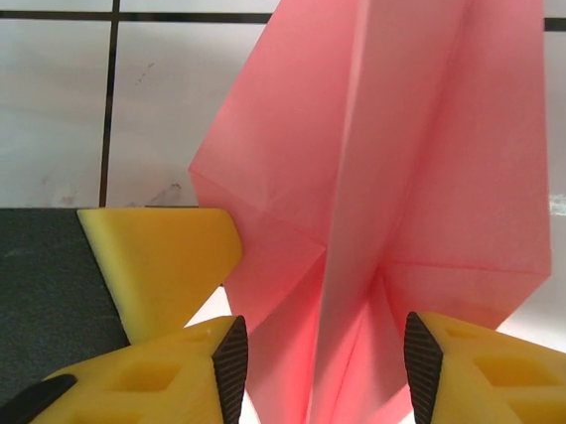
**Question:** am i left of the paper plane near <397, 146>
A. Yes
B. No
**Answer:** A. Yes

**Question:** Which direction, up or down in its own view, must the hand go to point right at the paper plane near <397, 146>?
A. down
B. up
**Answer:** B. up

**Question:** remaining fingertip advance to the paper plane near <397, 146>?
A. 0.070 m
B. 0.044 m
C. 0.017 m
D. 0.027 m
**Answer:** B. 0.044 m

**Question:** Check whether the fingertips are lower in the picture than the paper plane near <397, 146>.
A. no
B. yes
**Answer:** B. yes

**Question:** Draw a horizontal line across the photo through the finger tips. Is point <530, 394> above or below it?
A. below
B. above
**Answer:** A. below

